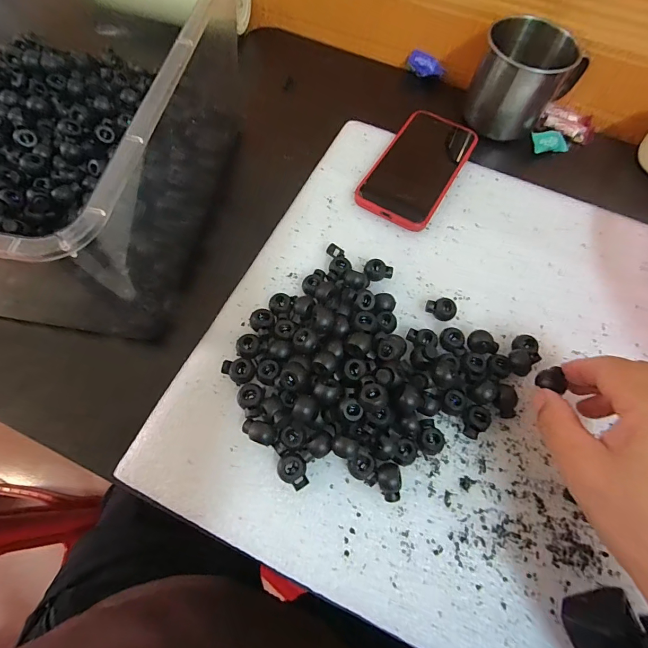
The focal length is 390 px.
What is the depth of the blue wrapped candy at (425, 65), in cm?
43.6
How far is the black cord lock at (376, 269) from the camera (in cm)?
31.1
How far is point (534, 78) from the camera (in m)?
0.347
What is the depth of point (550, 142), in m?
0.393
